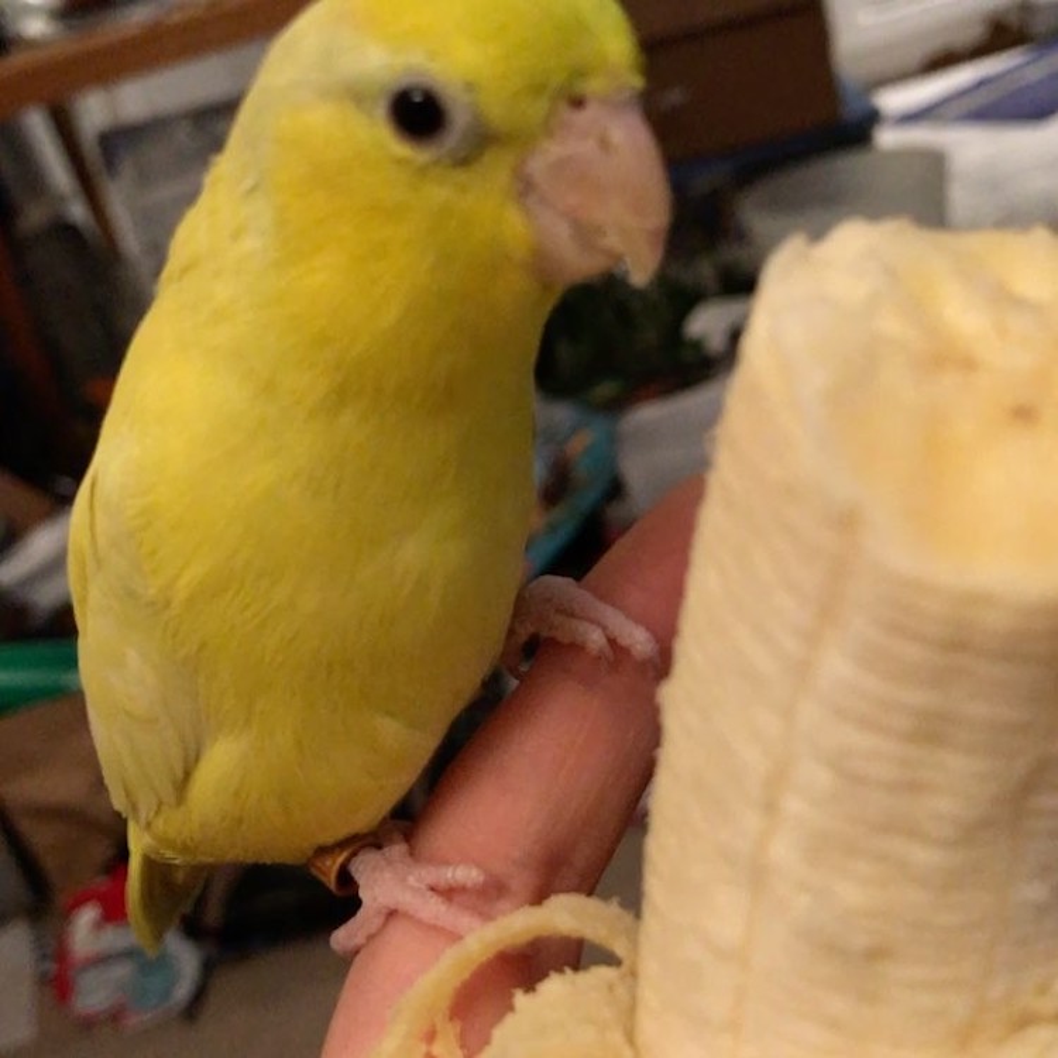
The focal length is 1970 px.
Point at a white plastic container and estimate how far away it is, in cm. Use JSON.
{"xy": [844, 193], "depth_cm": 108.2}
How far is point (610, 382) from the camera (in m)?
1.00
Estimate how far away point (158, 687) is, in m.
0.50
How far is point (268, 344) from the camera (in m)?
0.45
